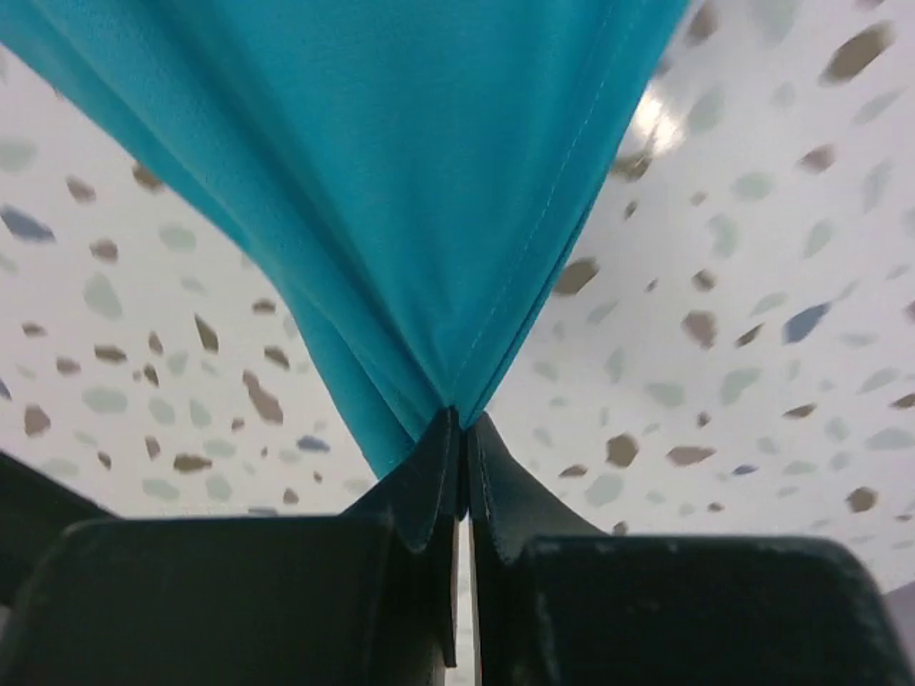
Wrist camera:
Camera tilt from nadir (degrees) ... 31
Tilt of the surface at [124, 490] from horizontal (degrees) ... 0
